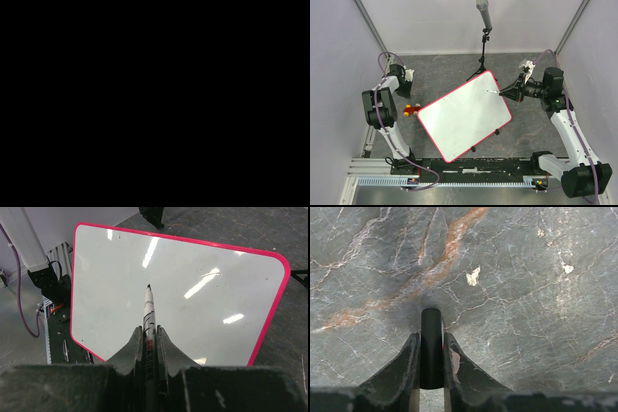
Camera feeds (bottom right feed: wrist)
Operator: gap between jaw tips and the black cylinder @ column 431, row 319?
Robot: around 0.6 in
